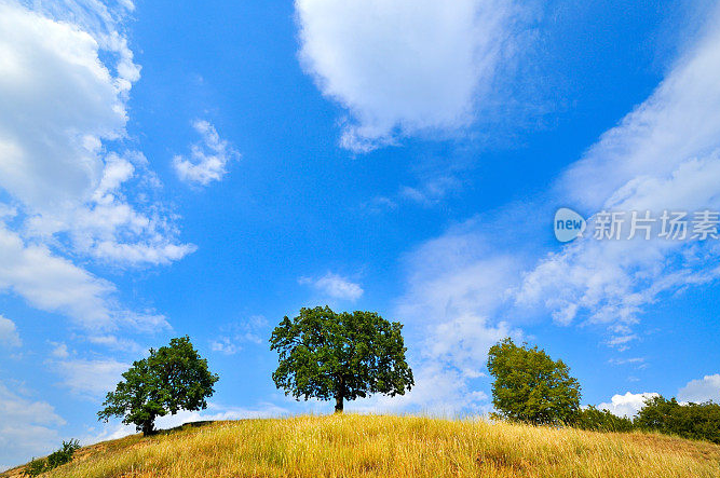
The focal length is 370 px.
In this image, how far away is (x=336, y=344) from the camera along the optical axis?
34.9m

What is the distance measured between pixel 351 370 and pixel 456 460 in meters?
27.9

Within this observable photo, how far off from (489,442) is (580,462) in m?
2.00

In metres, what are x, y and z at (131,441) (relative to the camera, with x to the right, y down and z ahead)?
(-18.76, 17.04, 30.84)

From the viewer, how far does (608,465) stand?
25.3ft

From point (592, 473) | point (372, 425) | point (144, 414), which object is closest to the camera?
point (592, 473)

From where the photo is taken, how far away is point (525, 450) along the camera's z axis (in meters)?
8.72

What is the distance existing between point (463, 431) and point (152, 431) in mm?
33285

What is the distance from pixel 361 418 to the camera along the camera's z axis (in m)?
13.3

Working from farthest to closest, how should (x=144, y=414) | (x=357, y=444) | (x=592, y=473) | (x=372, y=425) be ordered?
(x=144, y=414) → (x=372, y=425) → (x=357, y=444) → (x=592, y=473)

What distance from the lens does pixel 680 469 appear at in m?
7.88

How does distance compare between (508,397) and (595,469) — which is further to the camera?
(508,397)

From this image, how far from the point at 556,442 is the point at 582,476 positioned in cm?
260

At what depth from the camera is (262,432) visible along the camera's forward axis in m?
11.6

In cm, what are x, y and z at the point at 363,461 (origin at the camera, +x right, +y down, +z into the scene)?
(7, 493, 815)

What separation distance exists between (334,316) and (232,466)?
2871cm

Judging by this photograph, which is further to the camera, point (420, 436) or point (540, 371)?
point (540, 371)

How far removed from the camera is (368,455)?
8302 mm

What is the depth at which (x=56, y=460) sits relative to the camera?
955 inches

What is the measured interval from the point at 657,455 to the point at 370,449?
7.64m

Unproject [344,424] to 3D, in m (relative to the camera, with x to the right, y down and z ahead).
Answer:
(-0.46, 5.92, 11.65)

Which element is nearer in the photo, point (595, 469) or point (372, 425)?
point (595, 469)

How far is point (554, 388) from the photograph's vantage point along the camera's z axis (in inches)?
1316
